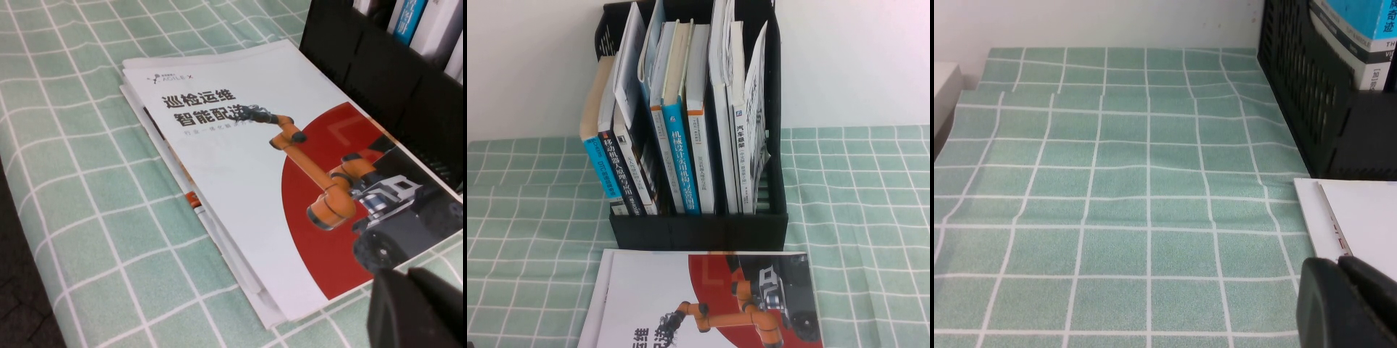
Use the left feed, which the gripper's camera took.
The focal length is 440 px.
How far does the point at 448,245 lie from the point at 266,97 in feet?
0.768

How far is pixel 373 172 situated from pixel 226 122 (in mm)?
153

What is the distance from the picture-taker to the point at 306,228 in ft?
1.191

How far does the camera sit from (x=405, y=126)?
0.448 meters

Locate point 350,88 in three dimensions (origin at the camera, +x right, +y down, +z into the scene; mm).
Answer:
(142, -104, 499)

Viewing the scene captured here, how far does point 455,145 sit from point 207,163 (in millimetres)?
227

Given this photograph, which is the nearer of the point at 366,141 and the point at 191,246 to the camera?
the point at 191,246

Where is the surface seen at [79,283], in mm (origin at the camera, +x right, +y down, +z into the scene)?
(-104, 75, 316)

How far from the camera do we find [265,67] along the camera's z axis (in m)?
0.529

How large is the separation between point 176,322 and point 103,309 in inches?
2.02

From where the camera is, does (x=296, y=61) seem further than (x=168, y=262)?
Yes

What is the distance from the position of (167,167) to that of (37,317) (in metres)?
0.703

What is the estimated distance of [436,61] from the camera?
1.353ft

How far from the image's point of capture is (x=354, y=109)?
1.601 ft

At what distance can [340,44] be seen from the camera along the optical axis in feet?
1.611

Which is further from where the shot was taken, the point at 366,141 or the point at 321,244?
the point at 366,141

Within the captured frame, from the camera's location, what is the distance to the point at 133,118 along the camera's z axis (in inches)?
17.61

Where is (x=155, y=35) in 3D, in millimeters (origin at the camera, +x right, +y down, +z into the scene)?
(-90, -185, 563)

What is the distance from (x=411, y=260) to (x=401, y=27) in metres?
0.221

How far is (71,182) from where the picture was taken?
0.376 meters

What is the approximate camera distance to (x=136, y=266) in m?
0.330
